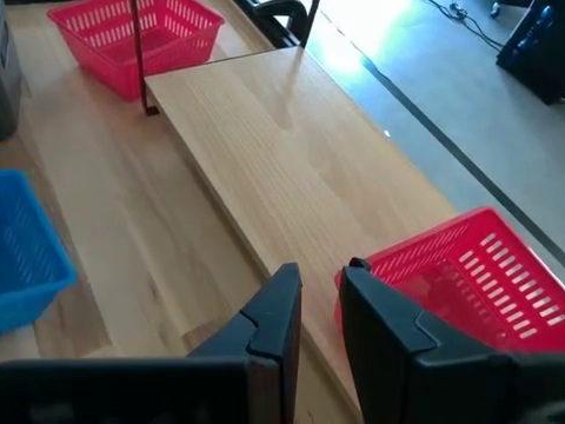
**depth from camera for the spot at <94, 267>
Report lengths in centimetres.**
30.8 cm

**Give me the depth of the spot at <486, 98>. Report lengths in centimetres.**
223.2 cm

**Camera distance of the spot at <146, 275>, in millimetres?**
315 mm

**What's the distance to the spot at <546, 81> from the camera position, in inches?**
90.8 in

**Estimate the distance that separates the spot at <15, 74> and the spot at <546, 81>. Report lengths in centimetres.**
277.6 cm

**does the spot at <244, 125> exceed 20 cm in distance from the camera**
yes

